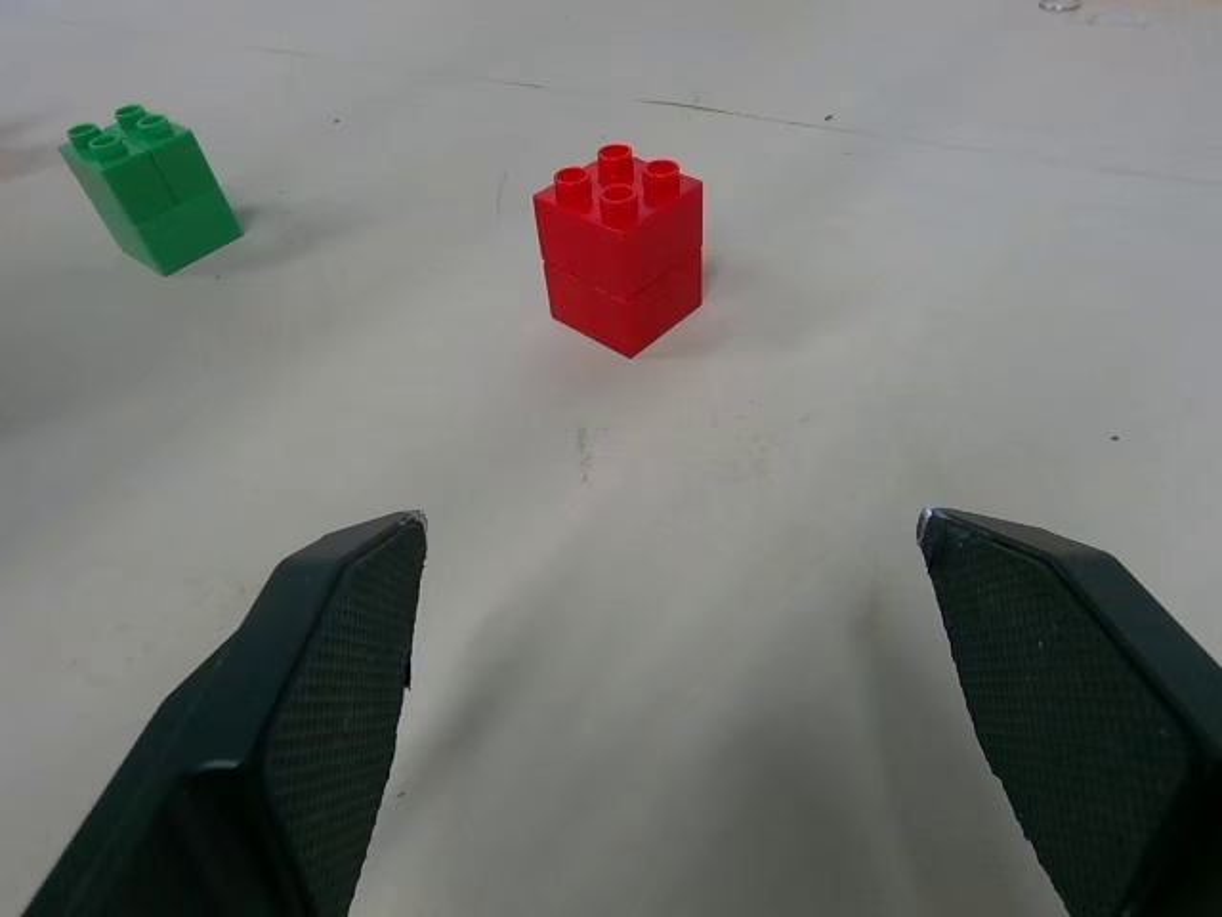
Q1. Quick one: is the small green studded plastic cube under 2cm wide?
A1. no

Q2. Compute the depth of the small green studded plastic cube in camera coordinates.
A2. I'd say 22.5cm.

